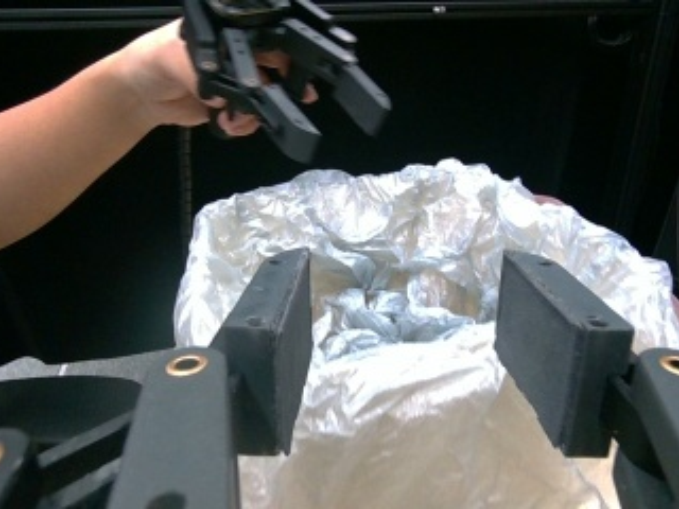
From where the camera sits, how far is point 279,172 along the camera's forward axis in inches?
50.63

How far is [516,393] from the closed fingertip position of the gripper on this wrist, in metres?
0.054

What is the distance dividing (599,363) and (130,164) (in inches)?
51.78

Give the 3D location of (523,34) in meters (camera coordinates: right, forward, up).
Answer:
(0.539, 1.316, 0.645)

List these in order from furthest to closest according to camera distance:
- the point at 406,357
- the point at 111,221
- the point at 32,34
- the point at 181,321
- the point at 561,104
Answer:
the point at 561,104
the point at 111,221
the point at 32,34
the point at 181,321
the point at 406,357

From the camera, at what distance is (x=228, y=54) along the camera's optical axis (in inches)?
10.11

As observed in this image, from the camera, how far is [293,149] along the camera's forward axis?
0.248 metres

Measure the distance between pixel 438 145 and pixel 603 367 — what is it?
1386mm

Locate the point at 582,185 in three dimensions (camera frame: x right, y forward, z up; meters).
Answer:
(0.873, 1.601, 0.248)

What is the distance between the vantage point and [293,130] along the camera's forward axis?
9.47 inches

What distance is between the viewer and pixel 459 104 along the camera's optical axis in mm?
1347

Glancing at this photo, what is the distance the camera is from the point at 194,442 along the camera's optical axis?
5.5cm

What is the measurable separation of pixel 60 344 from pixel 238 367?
154.5 cm

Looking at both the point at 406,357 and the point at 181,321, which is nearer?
the point at 406,357

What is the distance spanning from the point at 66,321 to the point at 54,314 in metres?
0.037

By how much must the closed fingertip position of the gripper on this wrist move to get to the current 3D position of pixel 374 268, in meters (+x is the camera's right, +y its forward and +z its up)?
(0.006, 0.163, -0.002)

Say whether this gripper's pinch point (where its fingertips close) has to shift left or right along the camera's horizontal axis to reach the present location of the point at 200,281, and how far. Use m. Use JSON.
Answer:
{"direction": "left", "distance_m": 0.069}

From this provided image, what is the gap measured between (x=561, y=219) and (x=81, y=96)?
0.329 m

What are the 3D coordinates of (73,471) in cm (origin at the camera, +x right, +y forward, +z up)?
(-3.6, 6.4, -2.9)

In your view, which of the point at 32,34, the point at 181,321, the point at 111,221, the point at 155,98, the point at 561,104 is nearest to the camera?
the point at 181,321

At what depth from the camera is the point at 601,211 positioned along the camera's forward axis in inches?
62.62

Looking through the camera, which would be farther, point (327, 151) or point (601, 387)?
point (327, 151)

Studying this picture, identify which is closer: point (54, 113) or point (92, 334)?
point (54, 113)

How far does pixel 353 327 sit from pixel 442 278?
0.197 feet

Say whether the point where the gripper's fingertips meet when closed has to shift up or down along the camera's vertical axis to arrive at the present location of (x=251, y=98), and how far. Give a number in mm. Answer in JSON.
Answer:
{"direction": "up", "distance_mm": 90}

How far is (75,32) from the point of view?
41.62 inches

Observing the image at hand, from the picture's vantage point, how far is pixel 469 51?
4.218 ft
